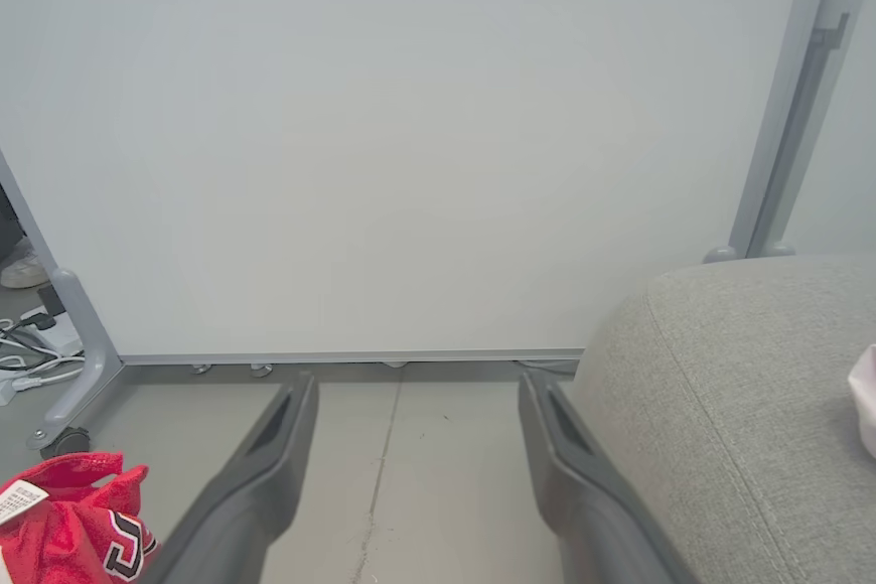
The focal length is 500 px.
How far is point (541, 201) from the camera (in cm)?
61.4
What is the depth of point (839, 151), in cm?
55.5
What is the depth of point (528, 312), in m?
0.704
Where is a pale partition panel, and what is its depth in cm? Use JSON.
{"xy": [371, 141], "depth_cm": 58.6}
